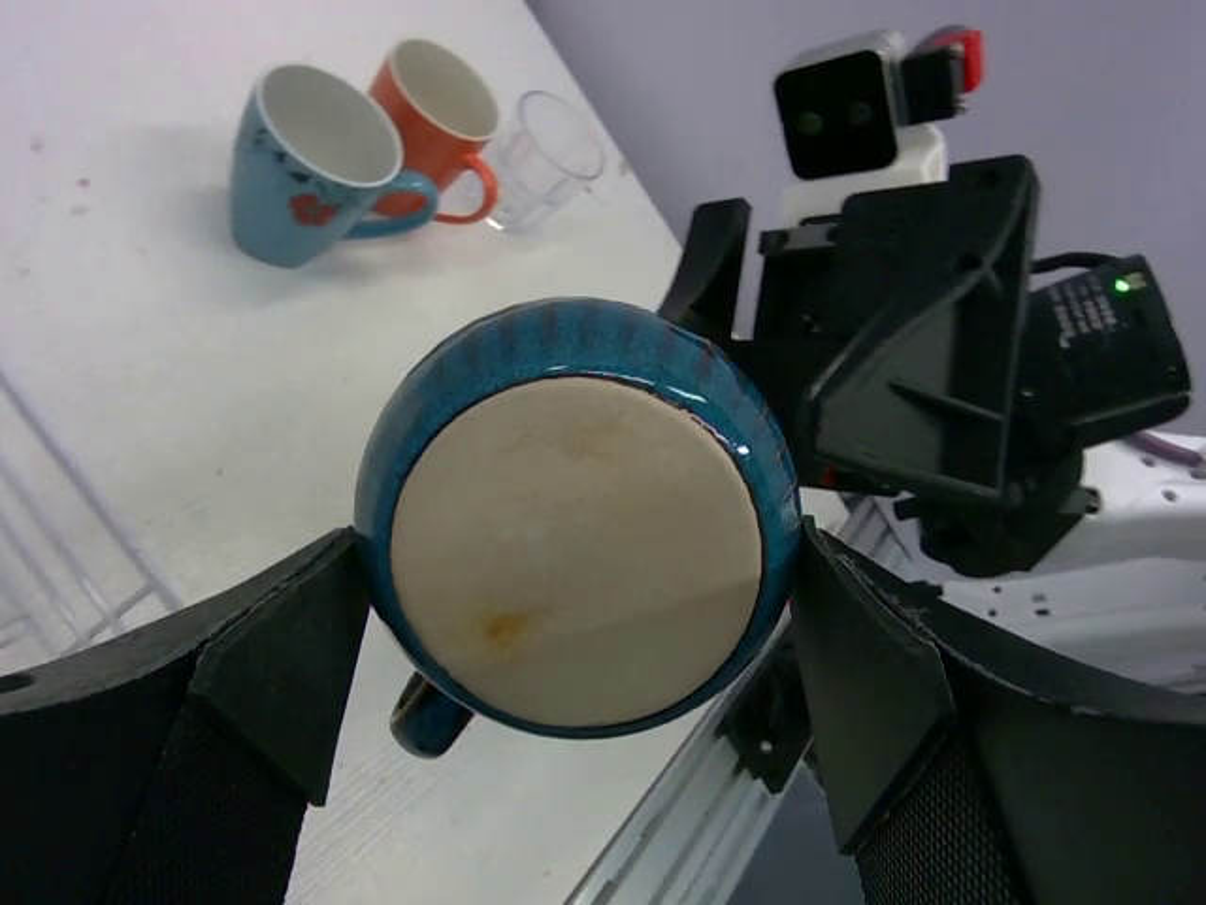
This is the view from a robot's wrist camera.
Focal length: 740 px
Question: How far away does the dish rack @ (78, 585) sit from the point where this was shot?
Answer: 33.2 centimetres.

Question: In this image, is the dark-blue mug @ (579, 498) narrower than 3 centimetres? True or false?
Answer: False

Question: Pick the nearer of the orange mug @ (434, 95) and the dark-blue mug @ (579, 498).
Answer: the dark-blue mug

